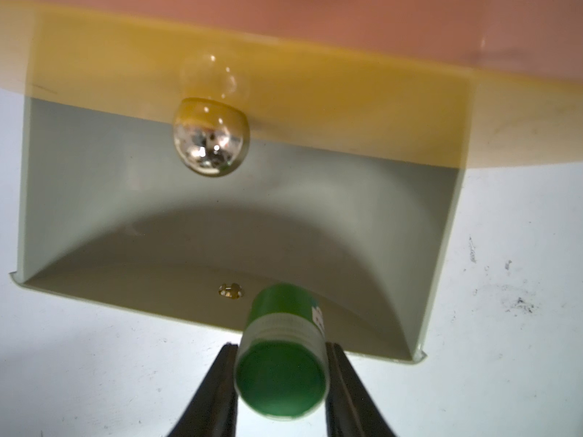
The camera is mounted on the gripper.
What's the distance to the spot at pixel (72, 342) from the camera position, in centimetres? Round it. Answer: 23 cm
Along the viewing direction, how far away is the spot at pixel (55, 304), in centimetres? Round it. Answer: 23 cm
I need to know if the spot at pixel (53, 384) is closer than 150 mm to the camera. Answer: no
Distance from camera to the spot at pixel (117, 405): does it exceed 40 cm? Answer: no
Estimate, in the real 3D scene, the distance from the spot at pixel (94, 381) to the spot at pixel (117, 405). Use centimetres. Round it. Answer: 3 cm
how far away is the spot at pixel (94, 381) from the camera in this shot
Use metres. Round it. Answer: 0.24 m
